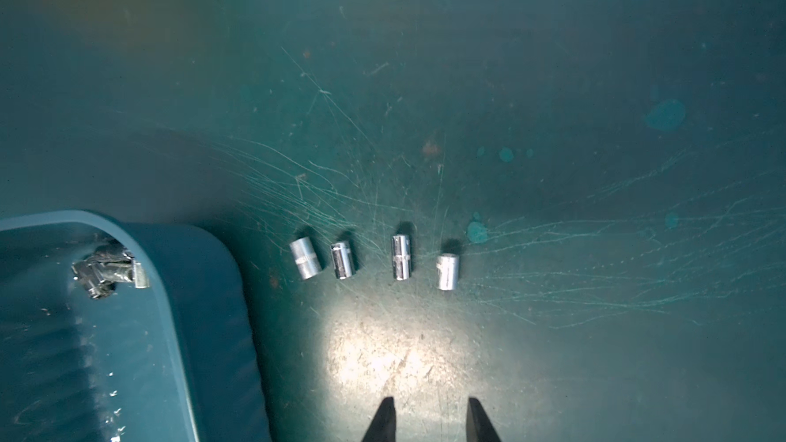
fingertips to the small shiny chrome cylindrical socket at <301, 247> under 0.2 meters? yes
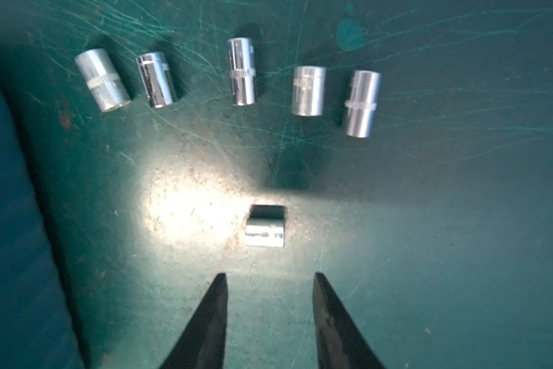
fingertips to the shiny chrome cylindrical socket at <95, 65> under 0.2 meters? yes
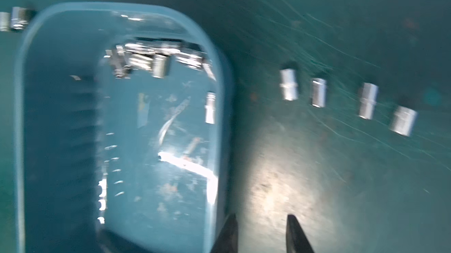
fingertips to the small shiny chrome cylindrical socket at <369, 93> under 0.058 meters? no
